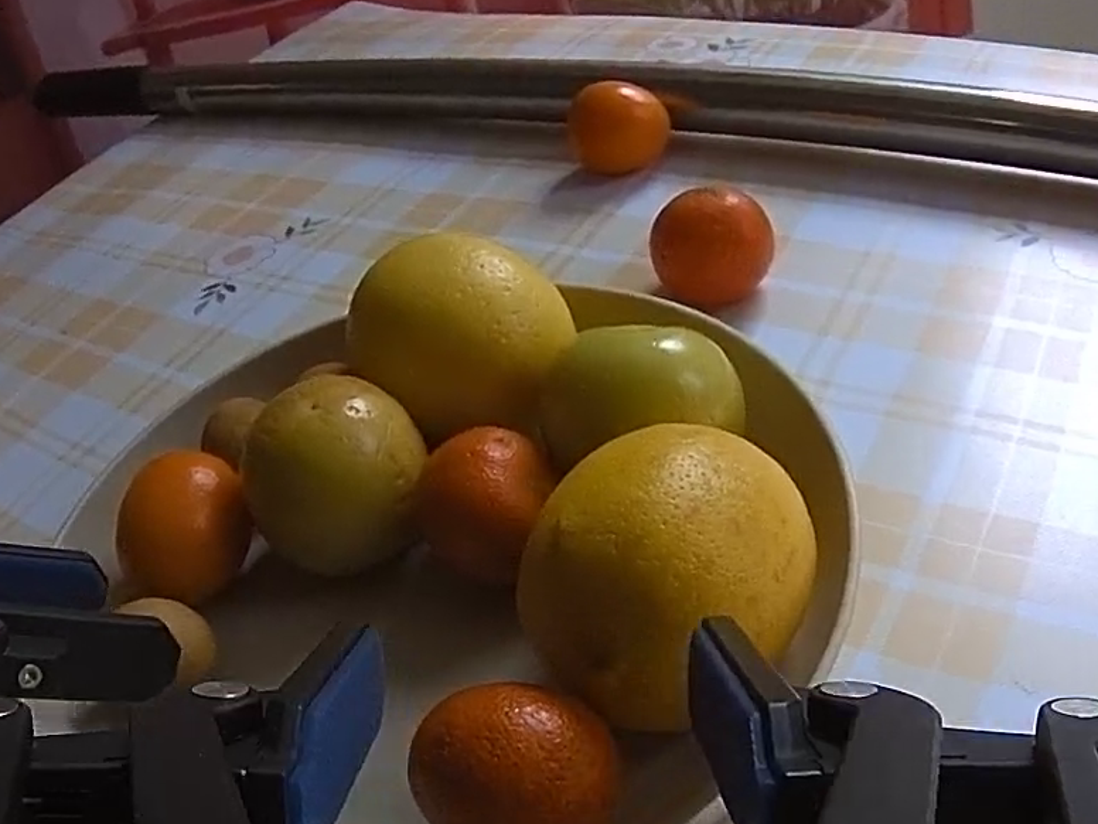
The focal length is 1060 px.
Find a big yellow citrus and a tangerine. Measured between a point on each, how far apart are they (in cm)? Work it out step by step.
Big yellow citrus: at (657, 567), depth ≈ 17.7 cm
Tangerine: at (515, 769), depth ≈ 17.1 cm
Difference across the image ≈ 4.2 cm
Depth difference = 17.7 - 17.1 = 0.6 cm
Distance = √(difference across the image² + depth difference²) = √(4.2² + 0.6²) = 4.2 cm
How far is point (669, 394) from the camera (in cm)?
22.9
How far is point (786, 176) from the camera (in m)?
0.379
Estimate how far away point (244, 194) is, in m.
0.463
